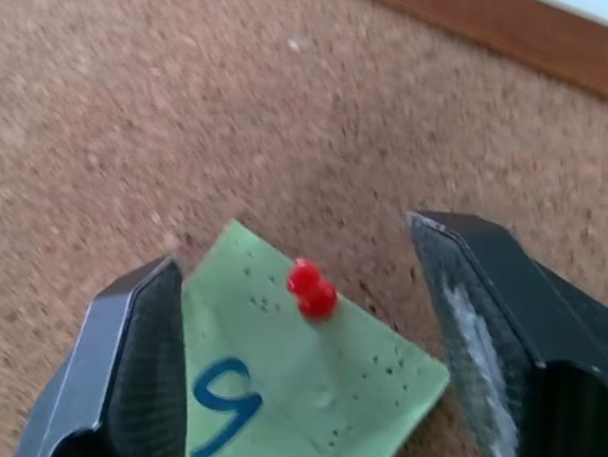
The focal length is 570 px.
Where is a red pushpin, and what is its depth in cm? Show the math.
Location: (311, 289)
Edge pixels: (291, 269), (332, 315)
Size in the image = sqrt((332 - 291)^2 + (315 - 269)^2) = 62 px
Physical size: about 1.3 cm
Depth = focal length * physical size / size in the image = 570 * 1.3 / 62 = 12.0 cm
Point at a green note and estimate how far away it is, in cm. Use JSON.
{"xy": [308, 389], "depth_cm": 11.5}
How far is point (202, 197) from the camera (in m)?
0.14
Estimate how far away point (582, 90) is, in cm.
13.5
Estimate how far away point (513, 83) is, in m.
0.14
